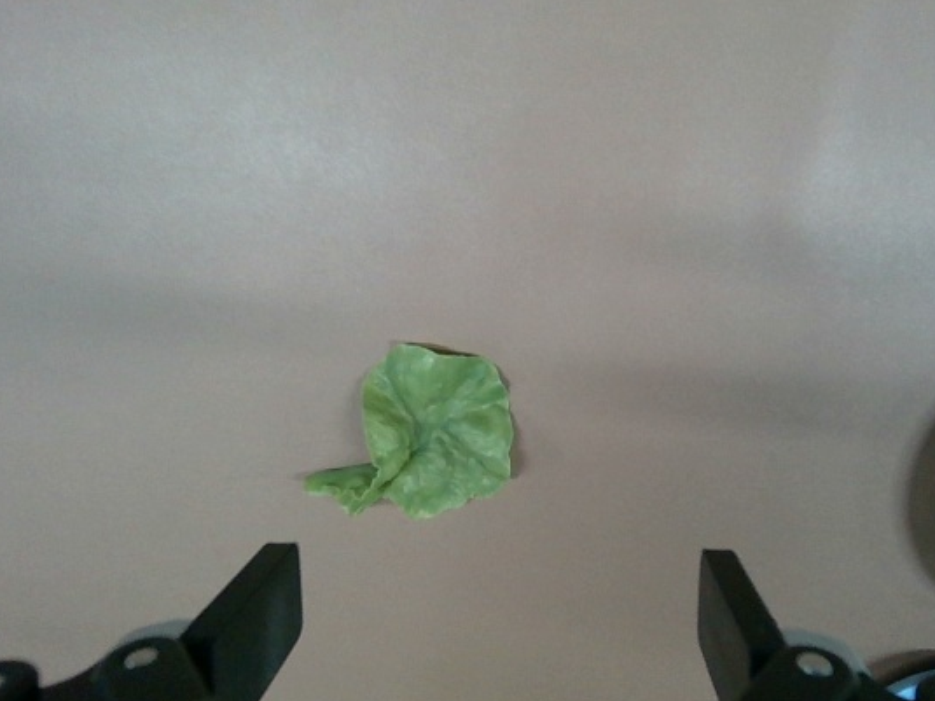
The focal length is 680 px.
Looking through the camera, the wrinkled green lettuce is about forty-three centimetres away.
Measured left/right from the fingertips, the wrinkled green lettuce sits six centimetres to the left.
